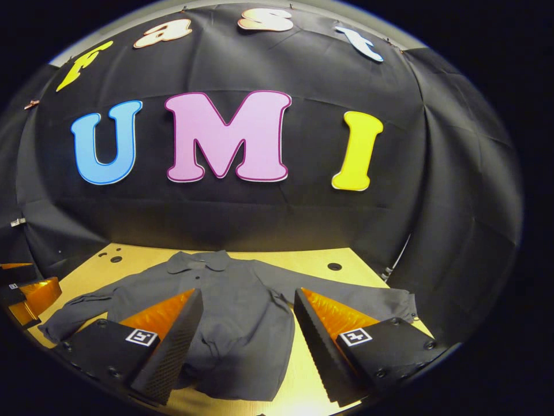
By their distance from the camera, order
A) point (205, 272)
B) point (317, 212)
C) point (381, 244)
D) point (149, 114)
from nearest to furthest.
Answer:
point (149, 114), point (205, 272), point (317, 212), point (381, 244)

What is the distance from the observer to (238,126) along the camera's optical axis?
45.1 cm

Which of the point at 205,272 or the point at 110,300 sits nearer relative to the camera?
the point at 110,300

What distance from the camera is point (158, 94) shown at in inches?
13.79

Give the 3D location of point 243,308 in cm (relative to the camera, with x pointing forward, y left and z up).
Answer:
(37.8, 7.2, -27.2)

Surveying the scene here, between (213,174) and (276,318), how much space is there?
0.46 meters

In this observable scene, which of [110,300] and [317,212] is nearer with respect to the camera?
[110,300]

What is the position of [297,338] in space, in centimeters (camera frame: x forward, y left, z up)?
(30.8, -5.9, -31.7)

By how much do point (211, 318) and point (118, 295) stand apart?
0.27m

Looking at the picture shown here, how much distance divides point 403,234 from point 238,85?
900 mm

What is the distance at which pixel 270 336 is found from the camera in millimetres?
300

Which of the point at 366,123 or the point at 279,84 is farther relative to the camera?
the point at 366,123

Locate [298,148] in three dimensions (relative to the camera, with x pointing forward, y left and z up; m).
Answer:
(0.518, -0.068, 0.196)

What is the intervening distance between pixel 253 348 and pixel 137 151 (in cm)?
64.3

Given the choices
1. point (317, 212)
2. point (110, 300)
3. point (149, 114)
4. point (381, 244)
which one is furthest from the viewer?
point (381, 244)

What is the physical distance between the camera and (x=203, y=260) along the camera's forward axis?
569 mm

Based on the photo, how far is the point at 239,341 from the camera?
0.888 ft

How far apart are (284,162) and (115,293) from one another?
2.118 feet

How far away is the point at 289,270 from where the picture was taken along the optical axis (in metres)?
0.58

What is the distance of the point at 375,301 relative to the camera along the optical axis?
1.354 feet

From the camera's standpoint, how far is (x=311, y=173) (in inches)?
22.11

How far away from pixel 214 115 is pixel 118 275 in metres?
0.64

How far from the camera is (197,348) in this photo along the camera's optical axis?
23.0 cm
